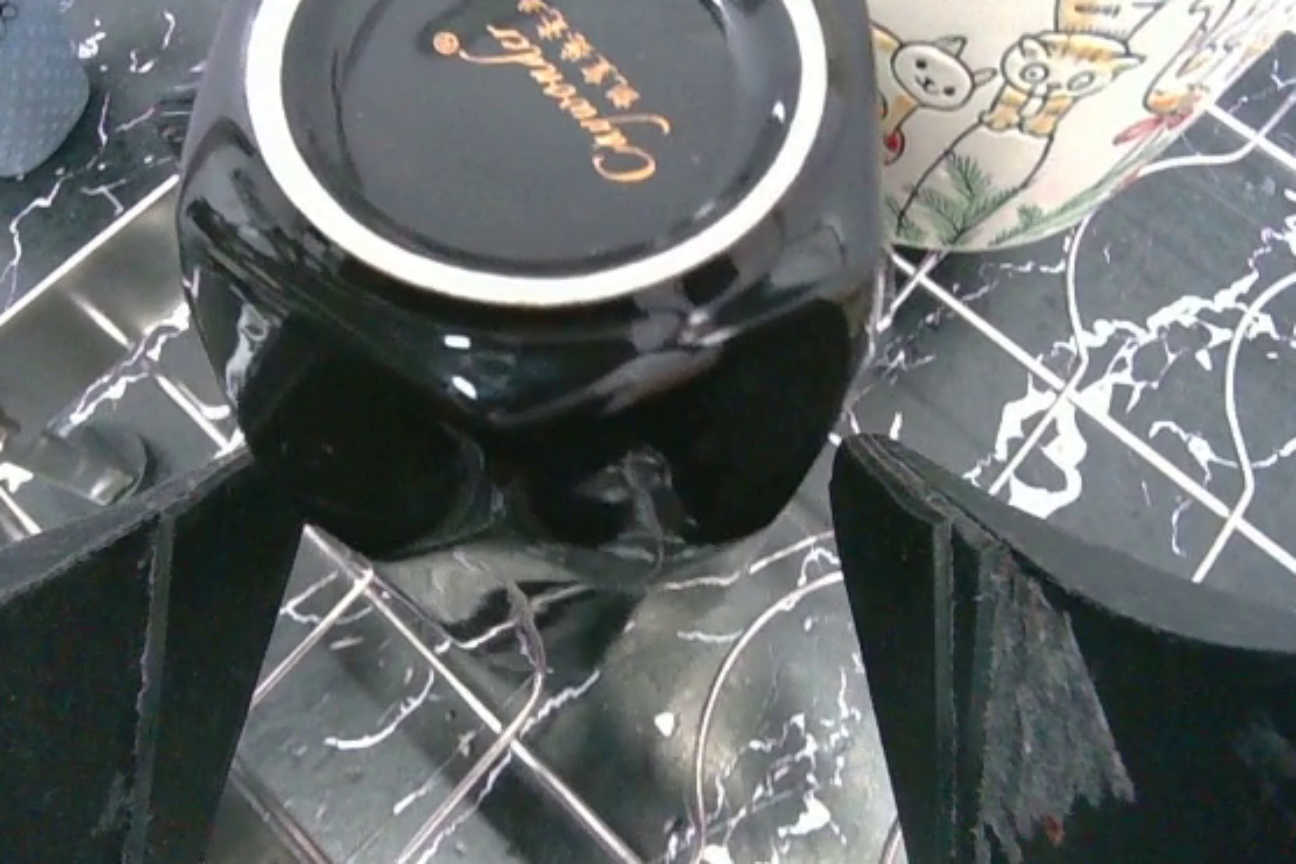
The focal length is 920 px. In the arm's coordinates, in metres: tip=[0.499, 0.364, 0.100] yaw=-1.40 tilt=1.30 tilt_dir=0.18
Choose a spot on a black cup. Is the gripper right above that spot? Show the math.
Black cup: pixel (537, 129)
Going straight down, the gripper lands at: (569, 449)
Error right in the picture: about 0.000 m
Error up in the picture: about 0.006 m
Picture right, in the arm's axes = (cos(yaw), sin(yaw)) = (cos(-1.40), sin(-1.40)) = (0.170, -0.985)
Picture up, in the arm's axes = (-sin(yaw), cos(yaw)) = (0.985, 0.170)
Move = error right * picture right + error up * picture up = 0.000 * (0.170, -0.985) + 0.006 * (0.985, 0.170) = (0.006, 0.001) m
New position = tip + move = (0.499, 0.364) + (0.006, 0.001) = (0.505, 0.365) m
Distance to move = sqrt(0.006^2 + 0.001^2) = 0.006 m
Lined up (within 0.02 m)? 0.006 < 0.02, so yes
